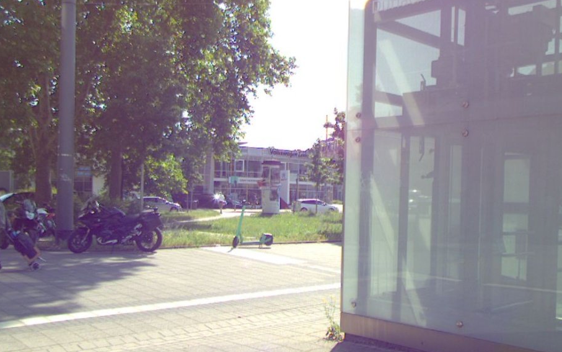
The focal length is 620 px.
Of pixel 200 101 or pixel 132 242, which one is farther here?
pixel 200 101

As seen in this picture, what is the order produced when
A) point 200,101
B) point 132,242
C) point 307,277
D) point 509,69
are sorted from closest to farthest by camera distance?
point 509,69 → point 307,277 → point 132,242 → point 200,101

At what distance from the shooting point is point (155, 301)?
834 centimetres

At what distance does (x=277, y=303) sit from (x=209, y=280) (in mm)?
1994

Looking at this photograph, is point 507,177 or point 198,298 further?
point 198,298

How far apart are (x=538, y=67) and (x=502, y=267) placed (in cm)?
164

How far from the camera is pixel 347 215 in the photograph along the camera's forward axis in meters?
6.57

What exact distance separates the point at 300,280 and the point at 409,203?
4.90 metres

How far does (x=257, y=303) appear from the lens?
334 inches

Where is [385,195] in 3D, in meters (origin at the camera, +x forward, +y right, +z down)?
(6.25, 1.06, 0.19)

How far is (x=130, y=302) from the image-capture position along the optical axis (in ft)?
26.8

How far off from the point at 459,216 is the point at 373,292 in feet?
4.00

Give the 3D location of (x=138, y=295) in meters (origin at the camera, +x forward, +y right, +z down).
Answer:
(8.62, -2.03, 1.63)

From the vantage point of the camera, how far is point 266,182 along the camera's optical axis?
4688 cm

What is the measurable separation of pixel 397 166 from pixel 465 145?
29.6 inches

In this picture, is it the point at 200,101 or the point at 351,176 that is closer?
the point at 351,176

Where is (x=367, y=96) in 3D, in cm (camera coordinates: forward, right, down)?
(646, 90, -79)

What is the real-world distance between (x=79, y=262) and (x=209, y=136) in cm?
2121

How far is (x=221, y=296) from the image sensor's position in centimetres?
897

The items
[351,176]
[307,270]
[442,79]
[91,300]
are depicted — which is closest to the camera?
[442,79]

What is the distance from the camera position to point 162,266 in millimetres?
11542

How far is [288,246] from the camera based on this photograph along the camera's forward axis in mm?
15958

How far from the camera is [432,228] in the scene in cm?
584
